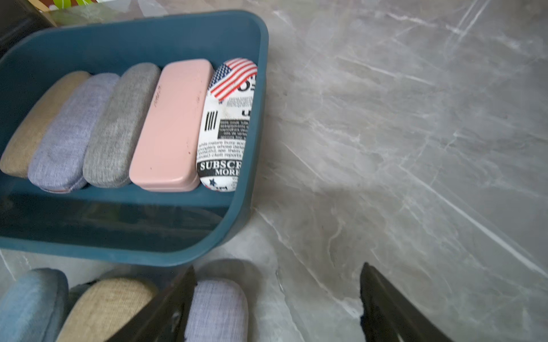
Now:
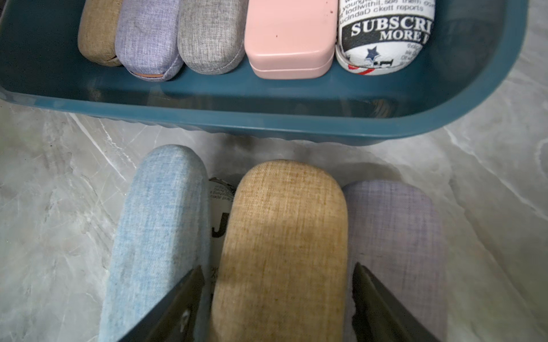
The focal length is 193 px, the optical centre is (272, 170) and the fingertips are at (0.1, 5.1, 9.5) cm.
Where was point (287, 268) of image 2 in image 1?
out of view
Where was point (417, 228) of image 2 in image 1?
[222, 323]
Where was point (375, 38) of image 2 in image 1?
[213, 173]
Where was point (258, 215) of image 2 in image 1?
[78, 331]
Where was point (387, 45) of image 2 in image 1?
[220, 178]
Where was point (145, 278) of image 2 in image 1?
out of view
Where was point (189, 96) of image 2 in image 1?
[93, 203]
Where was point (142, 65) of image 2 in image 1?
[48, 185]
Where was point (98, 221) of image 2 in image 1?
out of view
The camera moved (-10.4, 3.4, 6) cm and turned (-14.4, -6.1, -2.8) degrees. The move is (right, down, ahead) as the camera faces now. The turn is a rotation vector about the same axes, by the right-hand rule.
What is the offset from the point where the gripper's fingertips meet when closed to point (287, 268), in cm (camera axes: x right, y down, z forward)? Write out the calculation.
Match in image 1: out of view, so can't triangulate
Depth by eye: about 8.4 cm
Right of the camera: about 0.6 cm
Down from the camera: about 4.0 cm
From the fingertips = (right, down, depth) - fingertips = (0.6, 4.0, 8.4) - (0.1, 5.1, 9.5) = (0.5, -1.1, -1.1) cm
Between the fingers? maybe
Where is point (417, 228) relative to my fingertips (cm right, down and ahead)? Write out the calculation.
Match in image 1: (222, 323)
Lens distortion: small
Without the rotation = (222, 323) rotated by (14.4, 6.1, 2.8) degrees = (244, 252)
Shift in x = 244 - 417 = -173 px
Pixels from centre = 244 - 272 = -28 px
Depth = (focal length * move right - pixels from centre * move ahead) / shift = (193 * (-10.4) - (-28) * 6) / (-173) = (-2007.2 - (-168)) / (-173) = -1839.2 / (-173) = 10.6 cm
Right of the camera: about 8.0 cm
Down from the camera: about 3.0 cm
From the fingertips = (right, down, depth) - fingertips = (8.0, 3.0, 10.6) - (0.1, 5.1, 9.5) = (7.9, -2.1, 1.1) cm
Between the fingers? no
